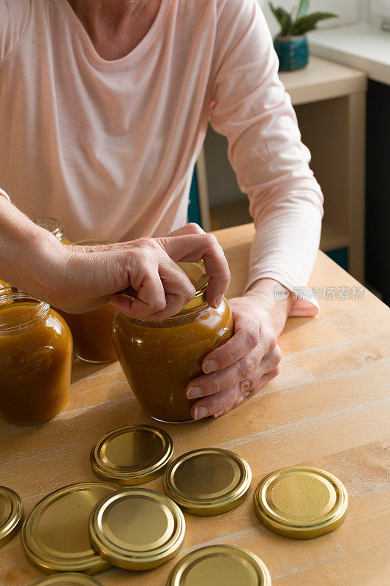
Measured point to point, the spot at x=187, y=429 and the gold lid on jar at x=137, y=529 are 5.4 in apart.
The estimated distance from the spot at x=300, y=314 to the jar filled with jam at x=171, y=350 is 8.9 in.
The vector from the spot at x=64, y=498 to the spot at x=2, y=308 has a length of 7.3 in.
